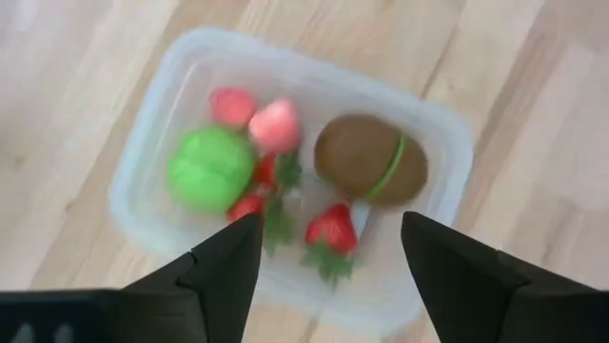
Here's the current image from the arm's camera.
**How wide is the brown kiwi from the gripper's point of view?**
Just about 6.1 cm.

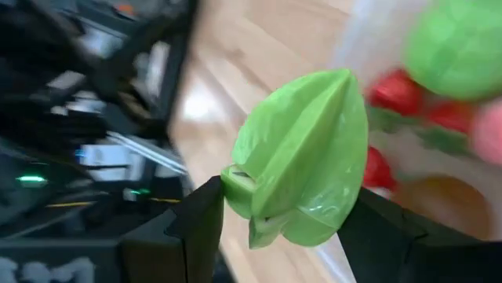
**How wide is the green star-shaped fruit from the gripper's point of view?**
Just about 4.4 cm.

